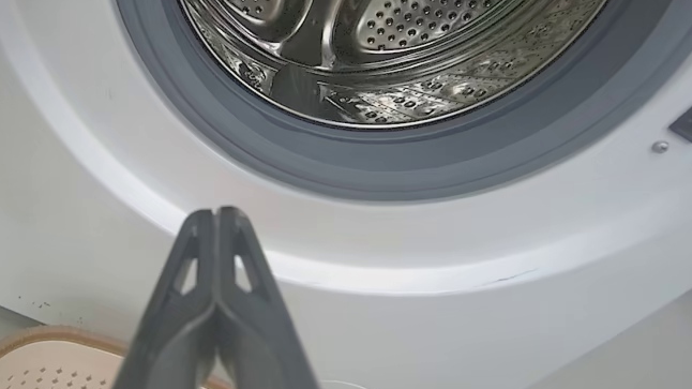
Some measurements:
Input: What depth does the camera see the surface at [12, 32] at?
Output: approx. 12.2 in
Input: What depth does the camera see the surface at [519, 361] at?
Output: approx. 19.5 in
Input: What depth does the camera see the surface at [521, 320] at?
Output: approx. 18.1 in
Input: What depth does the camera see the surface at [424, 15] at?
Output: approx. 28.3 in
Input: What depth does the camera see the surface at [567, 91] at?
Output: approx. 14.9 in
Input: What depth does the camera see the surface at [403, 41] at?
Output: approx. 29.0 in
